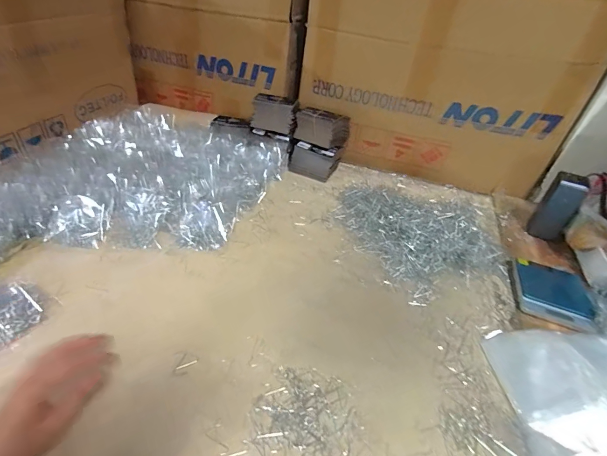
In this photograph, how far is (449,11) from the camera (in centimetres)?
63.5

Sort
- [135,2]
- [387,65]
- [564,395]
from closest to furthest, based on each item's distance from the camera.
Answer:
1. [564,395]
2. [387,65]
3. [135,2]

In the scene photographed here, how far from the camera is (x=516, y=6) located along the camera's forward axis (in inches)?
24.10

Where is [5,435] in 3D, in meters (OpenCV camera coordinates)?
(-0.272, 0.189, 0.289)

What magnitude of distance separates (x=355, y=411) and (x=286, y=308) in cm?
16.3

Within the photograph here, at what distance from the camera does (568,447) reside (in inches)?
16.35

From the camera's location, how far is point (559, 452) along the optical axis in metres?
0.41

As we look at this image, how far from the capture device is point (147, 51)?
0.85m

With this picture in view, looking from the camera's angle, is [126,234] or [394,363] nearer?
[394,363]

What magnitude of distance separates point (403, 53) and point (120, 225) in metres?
0.63

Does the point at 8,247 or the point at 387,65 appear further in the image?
the point at 387,65

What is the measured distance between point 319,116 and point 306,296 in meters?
0.41

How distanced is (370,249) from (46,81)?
2.325 feet

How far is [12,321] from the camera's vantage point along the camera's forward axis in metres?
0.42

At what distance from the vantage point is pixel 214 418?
0.39 metres

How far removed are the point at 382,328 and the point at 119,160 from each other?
1.984 feet

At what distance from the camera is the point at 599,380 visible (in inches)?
17.80

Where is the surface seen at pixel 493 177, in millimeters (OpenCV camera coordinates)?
(427, -114, 830)

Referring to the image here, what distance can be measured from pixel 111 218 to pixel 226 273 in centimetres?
23.5

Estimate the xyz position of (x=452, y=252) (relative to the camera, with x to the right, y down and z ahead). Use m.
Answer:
(0.250, 0.041, 0.613)

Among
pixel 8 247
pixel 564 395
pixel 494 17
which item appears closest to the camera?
pixel 564 395

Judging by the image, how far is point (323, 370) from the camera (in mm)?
451
